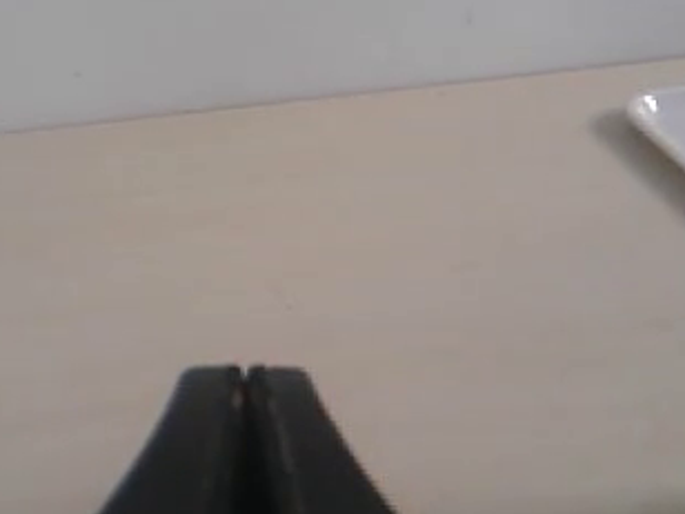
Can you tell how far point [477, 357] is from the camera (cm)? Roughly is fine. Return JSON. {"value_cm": 47}
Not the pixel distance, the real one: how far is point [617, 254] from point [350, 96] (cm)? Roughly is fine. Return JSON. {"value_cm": 23}
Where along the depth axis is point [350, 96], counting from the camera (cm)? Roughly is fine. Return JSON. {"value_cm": 71}
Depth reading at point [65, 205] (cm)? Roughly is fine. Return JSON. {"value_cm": 59}
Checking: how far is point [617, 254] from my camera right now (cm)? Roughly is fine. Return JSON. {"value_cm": 54}
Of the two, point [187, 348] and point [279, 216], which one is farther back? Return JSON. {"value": "point [279, 216]"}
